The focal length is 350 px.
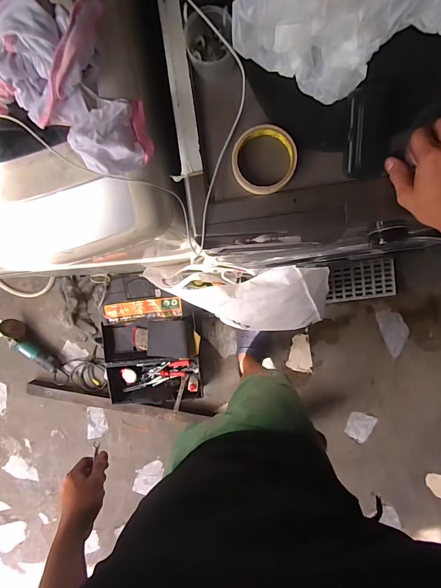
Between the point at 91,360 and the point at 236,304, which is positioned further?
the point at 91,360

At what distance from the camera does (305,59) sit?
443mm

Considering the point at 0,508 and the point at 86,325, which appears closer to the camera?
the point at 86,325

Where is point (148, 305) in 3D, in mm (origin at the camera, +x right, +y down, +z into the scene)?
(-248, 41, 1193)

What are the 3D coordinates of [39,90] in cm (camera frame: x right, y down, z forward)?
(-23.9, -26.8, 46.5)

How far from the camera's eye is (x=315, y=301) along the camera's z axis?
1031 millimetres

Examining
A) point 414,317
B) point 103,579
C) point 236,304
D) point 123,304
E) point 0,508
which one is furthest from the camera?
point 0,508

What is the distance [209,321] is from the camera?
4.632 feet

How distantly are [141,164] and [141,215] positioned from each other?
0.246 ft

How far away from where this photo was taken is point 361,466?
1409 mm

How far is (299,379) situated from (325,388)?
109 mm

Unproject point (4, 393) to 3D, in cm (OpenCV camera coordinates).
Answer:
(-94.9, 44.0, 152.8)

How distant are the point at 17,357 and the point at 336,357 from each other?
1.37 metres

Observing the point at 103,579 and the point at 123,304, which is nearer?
the point at 103,579

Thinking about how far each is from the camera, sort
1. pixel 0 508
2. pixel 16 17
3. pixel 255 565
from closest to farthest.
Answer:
pixel 255 565
pixel 16 17
pixel 0 508

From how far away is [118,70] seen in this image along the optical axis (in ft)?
1.60

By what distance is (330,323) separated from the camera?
4.454 feet

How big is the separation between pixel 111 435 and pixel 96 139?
135.6 centimetres

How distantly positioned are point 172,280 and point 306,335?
0.61 m

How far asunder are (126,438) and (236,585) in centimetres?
128.6

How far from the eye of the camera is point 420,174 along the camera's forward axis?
410mm

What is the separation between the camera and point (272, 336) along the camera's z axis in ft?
4.47

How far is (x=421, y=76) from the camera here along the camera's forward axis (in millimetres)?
440
